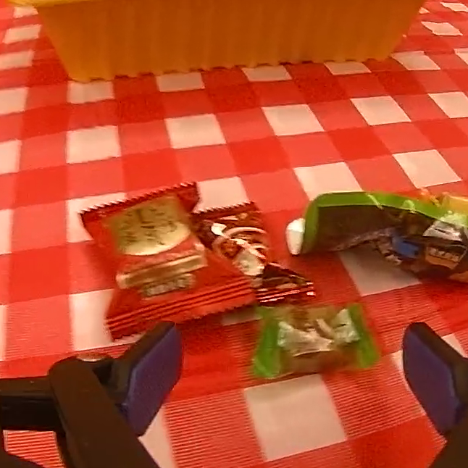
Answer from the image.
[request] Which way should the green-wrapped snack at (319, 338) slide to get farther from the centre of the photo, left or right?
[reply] Right.
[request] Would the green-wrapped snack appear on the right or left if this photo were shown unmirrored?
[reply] Right.
